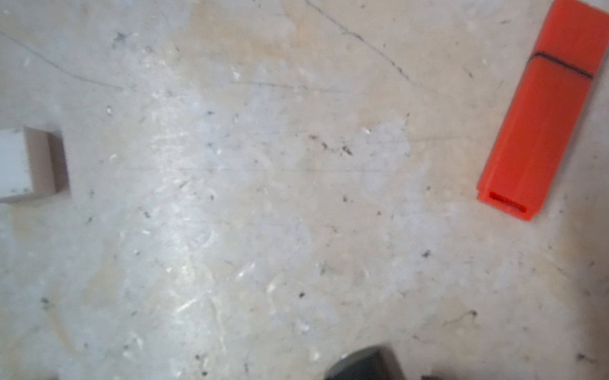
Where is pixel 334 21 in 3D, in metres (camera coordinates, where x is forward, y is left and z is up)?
(0.104, -0.010, 0.046)

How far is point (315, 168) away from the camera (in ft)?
0.338

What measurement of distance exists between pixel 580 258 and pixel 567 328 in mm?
20

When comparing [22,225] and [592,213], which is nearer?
[592,213]

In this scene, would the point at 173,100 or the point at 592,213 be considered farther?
the point at 173,100

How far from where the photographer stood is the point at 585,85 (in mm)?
81

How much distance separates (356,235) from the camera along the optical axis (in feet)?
0.326

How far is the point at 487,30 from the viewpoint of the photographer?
0.095m

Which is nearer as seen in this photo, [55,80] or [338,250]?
[338,250]

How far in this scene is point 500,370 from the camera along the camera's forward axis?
0.087 metres

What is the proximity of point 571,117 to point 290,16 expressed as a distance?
84 millimetres

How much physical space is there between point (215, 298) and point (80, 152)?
58 mm

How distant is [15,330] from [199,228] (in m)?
0.063

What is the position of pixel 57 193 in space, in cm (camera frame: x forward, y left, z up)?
(12.0, 7.2, -0.2)

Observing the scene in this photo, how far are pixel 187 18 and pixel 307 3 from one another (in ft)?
0.118

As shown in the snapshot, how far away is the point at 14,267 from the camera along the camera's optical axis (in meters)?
0.121

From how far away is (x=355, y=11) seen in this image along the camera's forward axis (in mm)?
103

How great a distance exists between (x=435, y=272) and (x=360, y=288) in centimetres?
2.2

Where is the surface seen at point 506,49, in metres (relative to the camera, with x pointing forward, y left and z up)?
(0.093, -0.059, 0.039)

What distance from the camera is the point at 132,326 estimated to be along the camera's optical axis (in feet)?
0.368

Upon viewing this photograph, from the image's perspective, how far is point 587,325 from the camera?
8.3 centimetres
